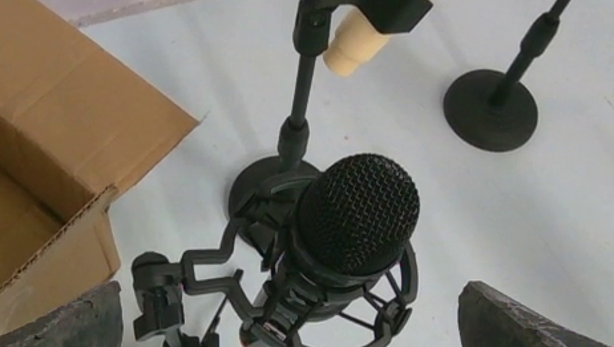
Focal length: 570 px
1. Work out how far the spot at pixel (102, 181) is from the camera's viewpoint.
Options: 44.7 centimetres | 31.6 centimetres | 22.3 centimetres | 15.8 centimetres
44.7 centimetres
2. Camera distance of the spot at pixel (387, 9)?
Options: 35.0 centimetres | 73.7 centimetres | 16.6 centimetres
35.0 centimetres
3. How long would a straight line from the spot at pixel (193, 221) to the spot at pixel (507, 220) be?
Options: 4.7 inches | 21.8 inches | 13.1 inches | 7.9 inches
13.1 inches
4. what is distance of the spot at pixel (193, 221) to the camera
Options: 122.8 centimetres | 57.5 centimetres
57.5 centimetres
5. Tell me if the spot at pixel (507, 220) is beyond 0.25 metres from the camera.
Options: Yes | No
Yes
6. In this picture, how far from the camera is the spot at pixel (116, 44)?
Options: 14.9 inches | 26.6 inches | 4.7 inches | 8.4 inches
26.6 inches
